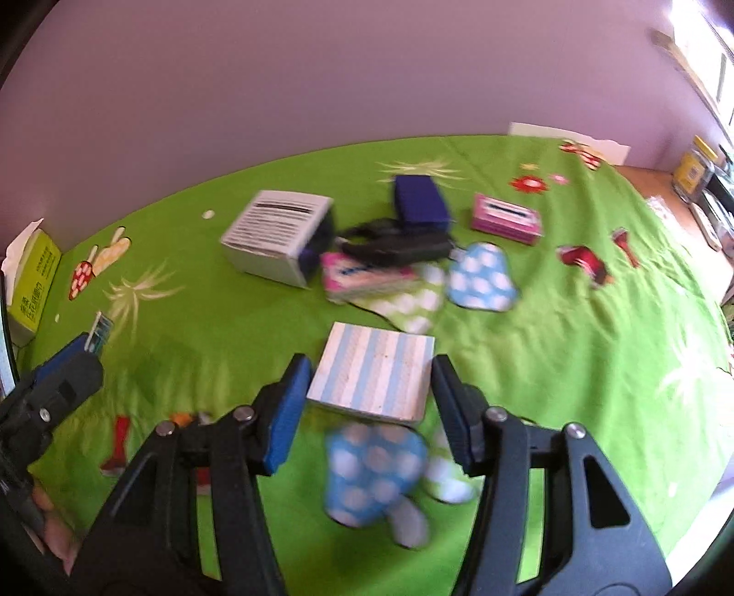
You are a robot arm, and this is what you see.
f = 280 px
> Verify: the spot at pixel (250, 179) has smaller depth from the camera than the spot at pixel (585, 343).
Options: No | Yes
No
> In this image, is the spot at pixel (380, 122) over 10 centimetres away from the camera?
Options: Yes | No
Yes
> Where along the depth axis is the spot at pixel (316, 264), counting from the camera?
Options: 16 centimetres | 52 centimetres | 29 centimetres
16 centimetres
> What is the depth value of the spot at pixel (392, 322)?
Options: 4 centimetres | 8 centimetres | 14 centimetres
14 centimetres
